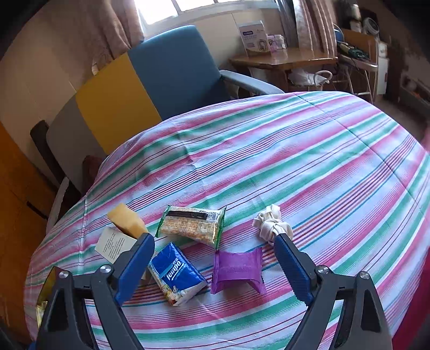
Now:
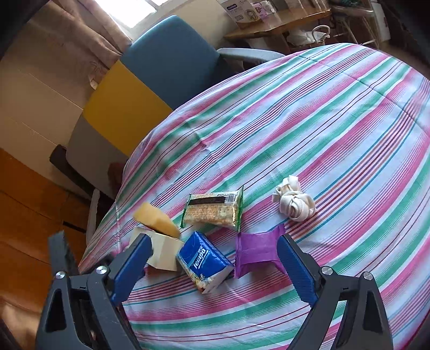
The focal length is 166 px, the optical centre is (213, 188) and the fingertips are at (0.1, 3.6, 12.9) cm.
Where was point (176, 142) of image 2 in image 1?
[163, 151]
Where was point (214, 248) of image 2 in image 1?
[188, 262]
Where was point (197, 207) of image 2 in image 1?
[176, 219]
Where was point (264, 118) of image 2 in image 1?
[254, 147]
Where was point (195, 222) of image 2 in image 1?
[171, 234]
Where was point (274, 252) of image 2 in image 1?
[252, 272]
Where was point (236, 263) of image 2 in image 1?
[213, 279]
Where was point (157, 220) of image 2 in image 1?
[133, 224]
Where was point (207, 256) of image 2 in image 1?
[182, 269]
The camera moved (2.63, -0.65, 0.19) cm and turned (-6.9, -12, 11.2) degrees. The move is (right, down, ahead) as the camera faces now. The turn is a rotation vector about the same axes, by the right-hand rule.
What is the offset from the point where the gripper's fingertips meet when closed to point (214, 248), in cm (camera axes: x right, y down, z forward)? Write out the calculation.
Same point in image 1: (188, 262)
Lens distortion: small
Corrected for the turn = (188, 262) rotated by (6.9, 12, -11.2) degrees = (235, 239)
Parallax in x = 235 − 214 = 21 px
Pixels from centre = 235 − 213 = 22 px
Depth = (focal length × move right − pixels from centre × move ahead) / parallax = (166 × 2.63 − 22 × 0.19) / 21 = (436.58 − 4.18) / 21 = 432.4 / 21 = 20.6 cm
Right of the camera ≈ 0.1 cm
Down from the camera ≈ 7.8 cm
From the fingertips = (right, down, depth) − fingertips = (0.1, 7.8, 20.6) − (0.1, 3.6, 12.9) = (0.0, 4.2, 7.7) cm
Would the fingertips close on that exact spot? no
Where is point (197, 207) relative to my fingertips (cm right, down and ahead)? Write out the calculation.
Same point in image 1: (176, 219)
Lens distortion: small
Corrected for the turn = (176, 219) rotated by (6.9, 12, -11.2) degrees = (216, 201)
Parallax in x = 216 − 197 = 19 px
Pixels from centre = 216 − 213 = 3 px
Depth = (focal length × move right − pixels from centre × move ahead) / parallax = (166 × 2.63 − 3 × 0.19) / 19 = (436.58 − 0.57) / 19 = 436.01 / 19 = 22.9 cm
Right of the camera = (x − centre x) × depth / focal length = (197 − 213) × 22.9 / 166 = -2.2 cm
Down from the camera = (y − centre y) × depth / focal length = (207 − 188) × 22.9 / 166 = 2.6 cm
From the fingertips = (right, down, depth) − fingertips = (-2.2, 2.6, 22.9) − (0.1, 3.6, 12.9) = (-2.3, -1.0, 10.0) cm
Would the fingertips close on that exact spot? no
